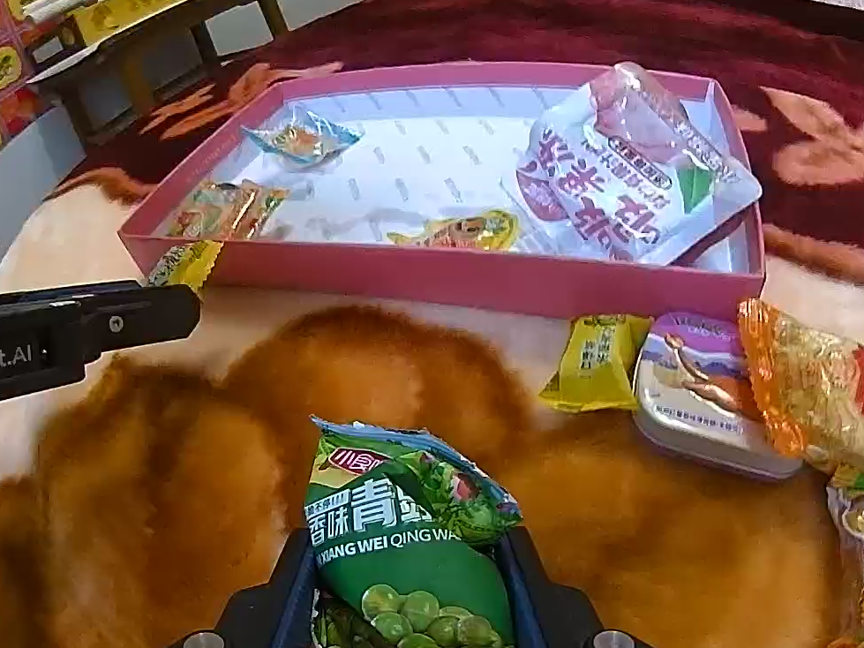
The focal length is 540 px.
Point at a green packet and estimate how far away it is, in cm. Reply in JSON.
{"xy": [413, 620], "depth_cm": 9.0}
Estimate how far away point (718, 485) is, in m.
0.137
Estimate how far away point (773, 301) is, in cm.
17.1
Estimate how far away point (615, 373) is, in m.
0.148
